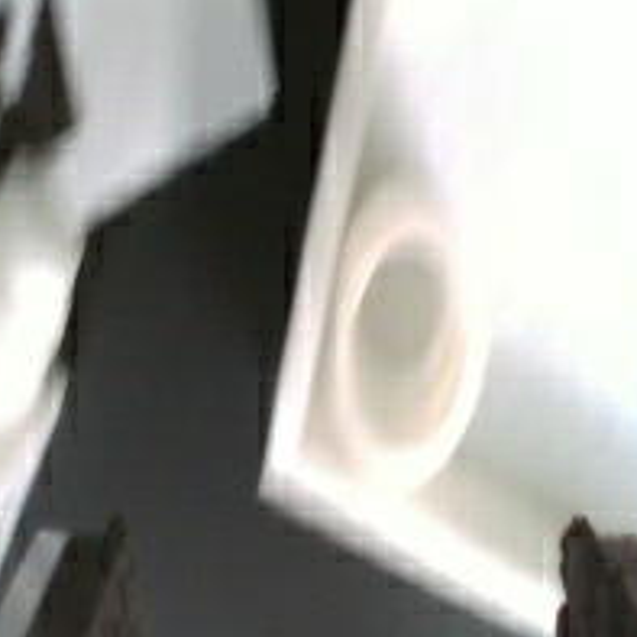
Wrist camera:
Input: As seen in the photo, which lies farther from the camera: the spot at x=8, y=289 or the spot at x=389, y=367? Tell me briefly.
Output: That's the spot at x=389, y=367.
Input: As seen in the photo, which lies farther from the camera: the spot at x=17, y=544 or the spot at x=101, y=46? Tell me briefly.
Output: That's the spot at x=17, y=544.
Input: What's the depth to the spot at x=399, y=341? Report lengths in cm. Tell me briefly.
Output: Depth: 14.3cm.
